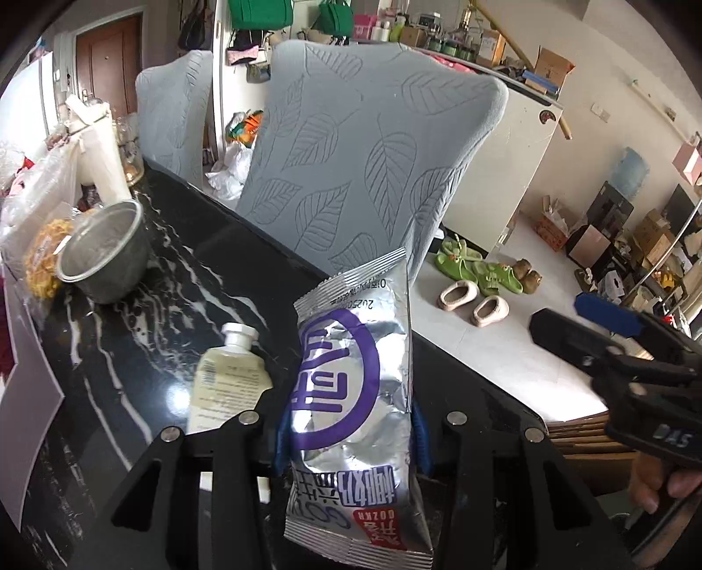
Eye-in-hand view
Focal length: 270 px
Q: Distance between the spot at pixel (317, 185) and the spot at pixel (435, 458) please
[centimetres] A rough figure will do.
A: It's about 44 centimetres.
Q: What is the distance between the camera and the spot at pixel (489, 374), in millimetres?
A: Roughly 984 millimetres.
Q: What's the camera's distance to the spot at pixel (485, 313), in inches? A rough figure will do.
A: 45 inches from the camera.
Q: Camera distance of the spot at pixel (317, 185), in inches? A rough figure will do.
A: The depth is 17 inches.
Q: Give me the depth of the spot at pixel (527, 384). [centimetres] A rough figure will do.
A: Estimated at 97 centimetres.
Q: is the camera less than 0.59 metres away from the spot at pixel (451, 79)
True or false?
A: True
